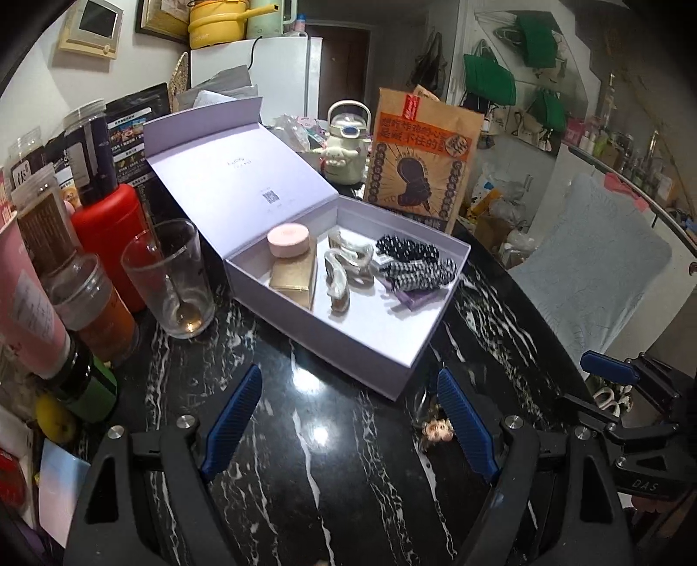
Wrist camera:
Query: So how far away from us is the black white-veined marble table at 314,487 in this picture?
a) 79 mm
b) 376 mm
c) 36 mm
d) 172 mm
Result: d
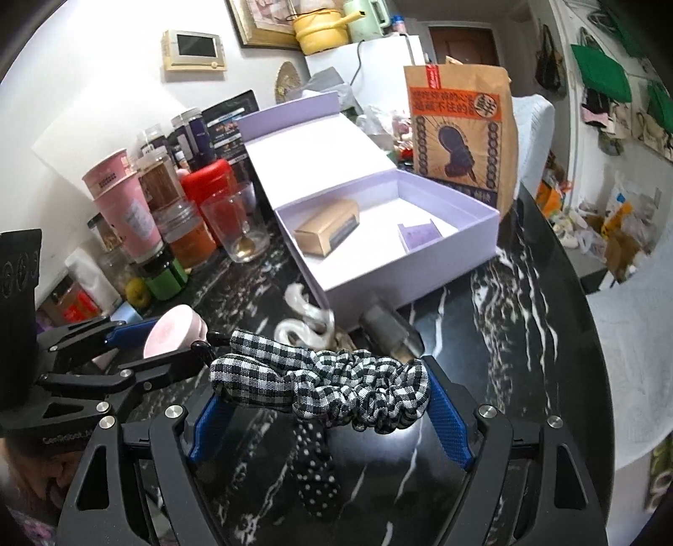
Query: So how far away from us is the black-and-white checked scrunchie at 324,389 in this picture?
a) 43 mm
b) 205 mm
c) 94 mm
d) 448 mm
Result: c
